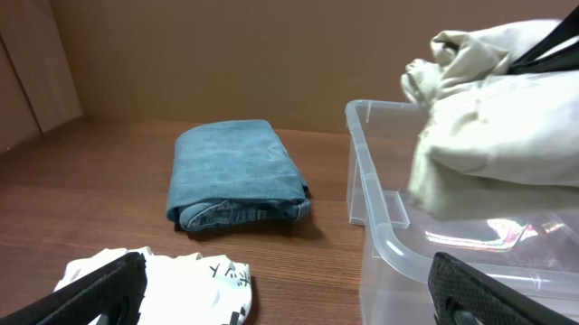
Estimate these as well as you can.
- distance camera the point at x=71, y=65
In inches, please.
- 23.7 in
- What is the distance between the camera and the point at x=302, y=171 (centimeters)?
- 47.6 cm
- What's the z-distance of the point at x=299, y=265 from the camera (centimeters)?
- 31.1 cm
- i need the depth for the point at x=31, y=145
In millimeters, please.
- 511 mm
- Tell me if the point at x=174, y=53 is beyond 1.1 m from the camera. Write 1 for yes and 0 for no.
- 0
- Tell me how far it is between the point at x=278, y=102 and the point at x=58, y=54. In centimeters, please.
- 44.5 cm
